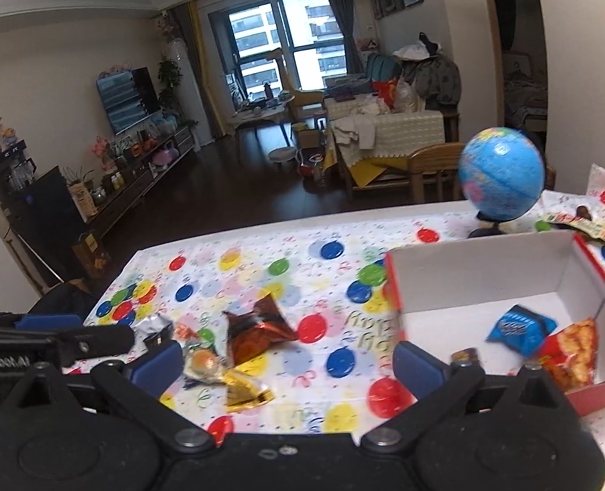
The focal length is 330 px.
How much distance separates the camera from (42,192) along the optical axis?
175.1cm

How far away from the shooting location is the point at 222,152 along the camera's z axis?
159.75 inches

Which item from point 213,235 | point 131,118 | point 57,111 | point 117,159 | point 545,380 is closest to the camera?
point 545,380

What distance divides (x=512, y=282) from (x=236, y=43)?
5129 mm

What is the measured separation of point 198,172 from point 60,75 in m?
1.993

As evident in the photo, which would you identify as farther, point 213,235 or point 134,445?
point 213,235

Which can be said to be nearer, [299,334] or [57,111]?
[299,334]

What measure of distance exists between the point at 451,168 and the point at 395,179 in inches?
51.42

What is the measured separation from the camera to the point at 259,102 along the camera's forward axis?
3.648 metres

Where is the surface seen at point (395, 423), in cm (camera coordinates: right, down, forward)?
(2.0, 3.7, 6.0)

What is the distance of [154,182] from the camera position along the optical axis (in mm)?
3262

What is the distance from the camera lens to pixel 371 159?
202.3 centimetres

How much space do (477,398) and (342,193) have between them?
2.354m

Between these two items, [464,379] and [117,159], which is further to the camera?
[117,159]

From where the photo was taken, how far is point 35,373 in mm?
61

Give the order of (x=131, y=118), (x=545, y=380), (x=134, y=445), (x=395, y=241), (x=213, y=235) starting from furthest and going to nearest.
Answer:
(x=131, y=118) > (x=213, y=235) > (x=395, y=241) > (x=545, y=380) > (x=134, y=445)

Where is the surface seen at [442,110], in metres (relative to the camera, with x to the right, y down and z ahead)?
(0.893, -0.872, 1.822)

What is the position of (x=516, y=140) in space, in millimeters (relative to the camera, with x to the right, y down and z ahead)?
(300, -152, 367)

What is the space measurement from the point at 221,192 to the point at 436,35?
2.233 meters

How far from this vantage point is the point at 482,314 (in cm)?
39.0

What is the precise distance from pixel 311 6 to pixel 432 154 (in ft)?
14.446

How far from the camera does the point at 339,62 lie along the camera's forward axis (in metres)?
4.292

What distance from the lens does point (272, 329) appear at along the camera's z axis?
40.1cm
